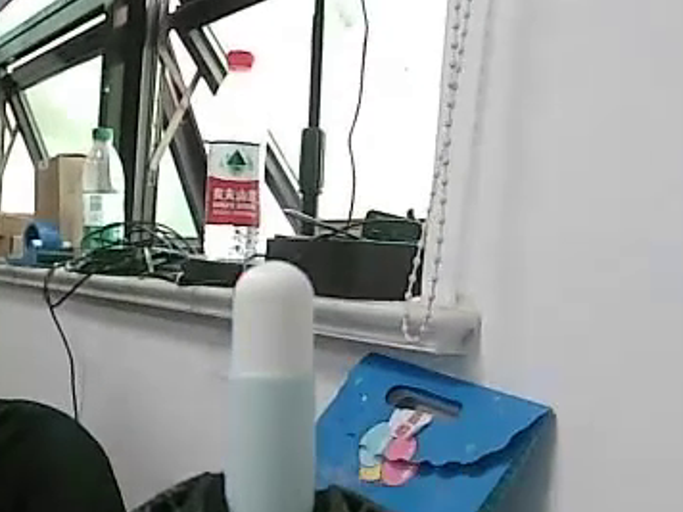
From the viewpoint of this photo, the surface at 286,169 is 112.4 centimeters away.
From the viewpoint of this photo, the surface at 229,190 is 97.0 centimeters away.
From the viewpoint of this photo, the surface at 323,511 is 12.1 centimeters away.
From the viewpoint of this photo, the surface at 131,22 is 152.7 centimeters away.
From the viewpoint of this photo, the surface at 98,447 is 87.0 centimeters away.
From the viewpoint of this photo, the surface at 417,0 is 98.2 centimeters away.
